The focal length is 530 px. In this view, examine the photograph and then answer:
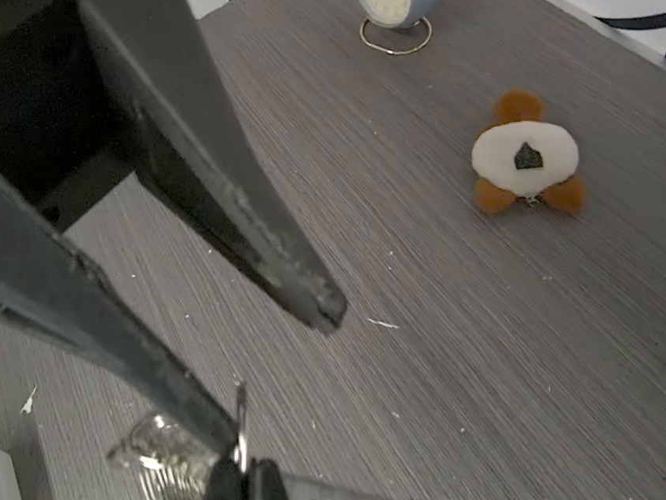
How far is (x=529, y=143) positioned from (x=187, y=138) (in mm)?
386

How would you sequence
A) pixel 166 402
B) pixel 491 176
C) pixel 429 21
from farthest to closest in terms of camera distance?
pixel 429 21 > pixel 491 176 > pixel 166 402

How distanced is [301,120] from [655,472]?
0.366m

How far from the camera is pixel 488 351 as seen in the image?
404mm

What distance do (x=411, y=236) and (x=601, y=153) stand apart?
170mm

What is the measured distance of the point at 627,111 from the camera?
1.598 ft

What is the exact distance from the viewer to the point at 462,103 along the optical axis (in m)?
0.511

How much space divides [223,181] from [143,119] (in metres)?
0.033

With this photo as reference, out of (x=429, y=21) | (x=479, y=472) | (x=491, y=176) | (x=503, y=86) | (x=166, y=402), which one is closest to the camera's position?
(x=166, y=402)

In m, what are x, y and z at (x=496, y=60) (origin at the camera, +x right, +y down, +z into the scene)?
(0.156, -0.177, 0.531)

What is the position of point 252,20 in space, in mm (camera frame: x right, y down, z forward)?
(-101, -263, 609)

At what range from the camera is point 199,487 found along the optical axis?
36.4 cm

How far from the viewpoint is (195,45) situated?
104mm

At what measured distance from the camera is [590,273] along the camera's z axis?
1.391 feet

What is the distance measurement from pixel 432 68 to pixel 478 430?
12.66 inches

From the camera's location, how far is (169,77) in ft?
0.330

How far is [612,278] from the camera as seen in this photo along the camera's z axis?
421 mm

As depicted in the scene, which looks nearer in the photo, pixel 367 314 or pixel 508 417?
pixel 508 417

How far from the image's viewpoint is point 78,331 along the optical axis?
9.1cm

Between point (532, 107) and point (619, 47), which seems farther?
point (619, 47)

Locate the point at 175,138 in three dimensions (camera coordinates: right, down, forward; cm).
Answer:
(-3.3, -2.1, 10.3)

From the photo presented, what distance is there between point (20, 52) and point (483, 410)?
358mm

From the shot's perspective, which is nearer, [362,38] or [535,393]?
[535,393]
